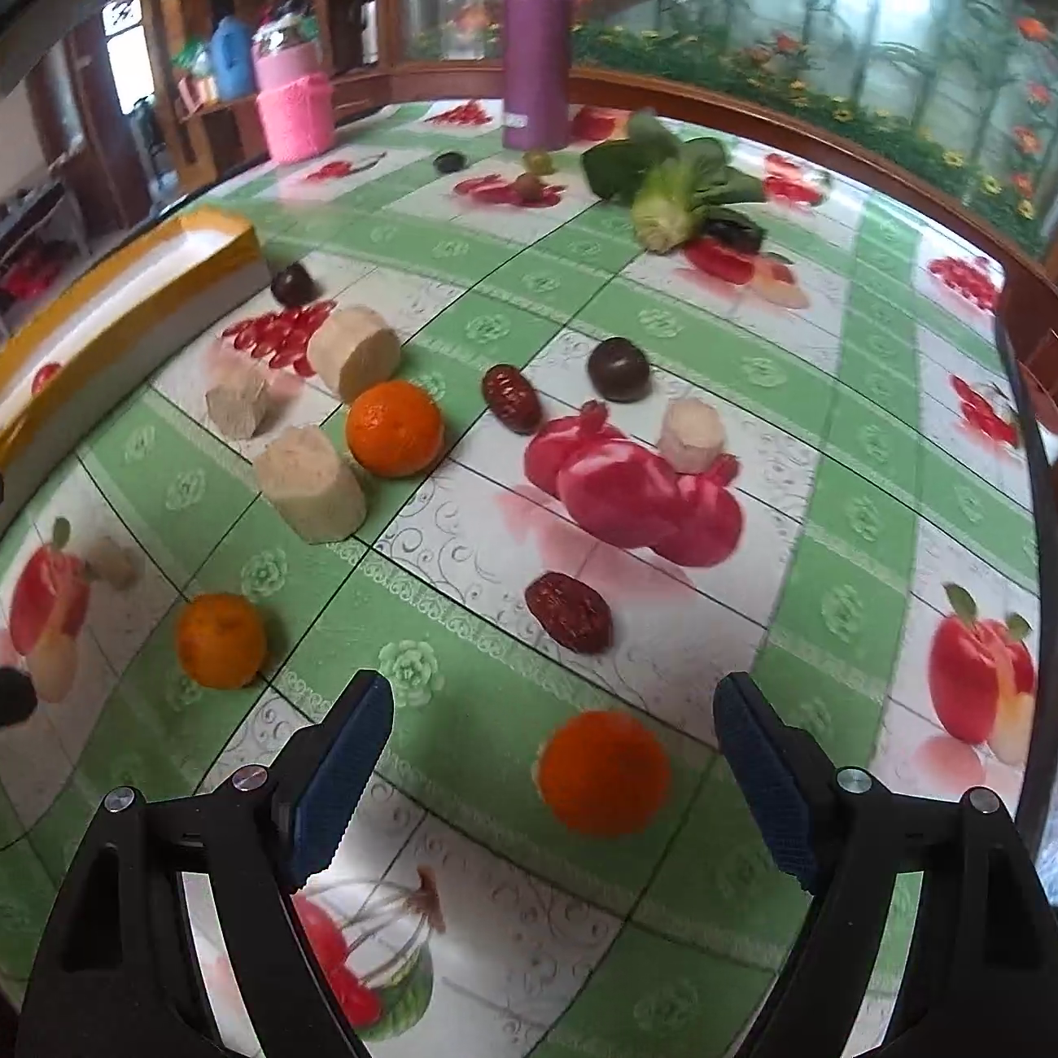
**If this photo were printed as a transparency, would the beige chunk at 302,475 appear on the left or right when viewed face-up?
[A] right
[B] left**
B

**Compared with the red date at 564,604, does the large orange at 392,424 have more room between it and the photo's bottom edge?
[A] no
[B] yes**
B

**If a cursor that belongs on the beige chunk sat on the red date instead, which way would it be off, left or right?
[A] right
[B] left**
A

